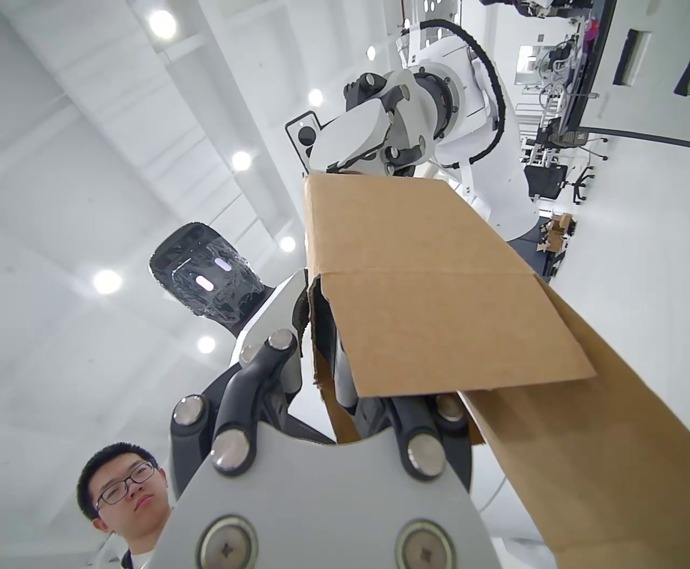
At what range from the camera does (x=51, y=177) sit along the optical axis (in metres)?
2.529

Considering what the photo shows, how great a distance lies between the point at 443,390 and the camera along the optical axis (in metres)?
0.070

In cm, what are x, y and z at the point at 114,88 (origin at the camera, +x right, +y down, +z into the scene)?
(-228.8, -202.5, 258.4)

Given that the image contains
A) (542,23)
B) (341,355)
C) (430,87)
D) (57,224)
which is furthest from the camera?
(542,23)

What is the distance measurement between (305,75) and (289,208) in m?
2.276

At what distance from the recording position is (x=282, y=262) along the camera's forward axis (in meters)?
4.740

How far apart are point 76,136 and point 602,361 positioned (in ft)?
13.251

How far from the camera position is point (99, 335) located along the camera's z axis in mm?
3075

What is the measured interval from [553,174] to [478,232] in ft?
20.467

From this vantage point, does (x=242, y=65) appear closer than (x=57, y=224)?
No

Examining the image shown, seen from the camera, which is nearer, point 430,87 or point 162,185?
point 430,87

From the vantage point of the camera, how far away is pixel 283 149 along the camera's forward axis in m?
4.222

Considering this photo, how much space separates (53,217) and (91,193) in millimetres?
447

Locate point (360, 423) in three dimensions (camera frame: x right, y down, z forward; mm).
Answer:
(9, 47, 83)

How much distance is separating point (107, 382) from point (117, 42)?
12.871 feet

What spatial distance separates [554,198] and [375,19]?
16.706ft

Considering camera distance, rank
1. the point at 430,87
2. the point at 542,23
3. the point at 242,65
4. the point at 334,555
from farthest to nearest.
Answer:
the point at 542,23 → the point at 242,65 → the point at 430,87 → the point at 334,555

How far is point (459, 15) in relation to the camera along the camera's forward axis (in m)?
4.716

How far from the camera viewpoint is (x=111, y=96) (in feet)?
8.479

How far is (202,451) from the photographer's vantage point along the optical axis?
0.213 ft

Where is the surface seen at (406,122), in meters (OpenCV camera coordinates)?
(0.058, -0.120, 0.195)

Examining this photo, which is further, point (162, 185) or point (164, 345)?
point (164, 345)

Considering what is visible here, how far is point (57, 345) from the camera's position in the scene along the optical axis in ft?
9.282
